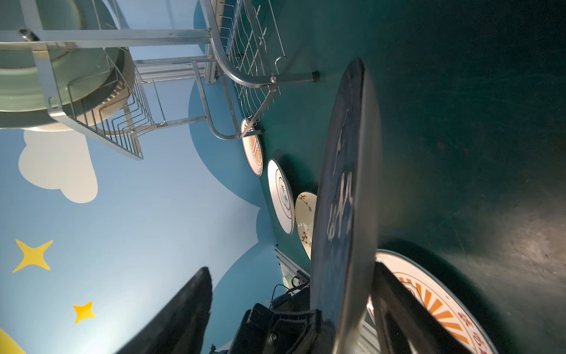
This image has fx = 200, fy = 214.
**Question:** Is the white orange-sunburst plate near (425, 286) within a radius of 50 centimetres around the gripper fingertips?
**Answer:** Yes.

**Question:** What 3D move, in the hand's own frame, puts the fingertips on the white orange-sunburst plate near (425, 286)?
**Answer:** Right 17.1 centimetres, down 14.4 centimetres, forward 8.5 centimetres.

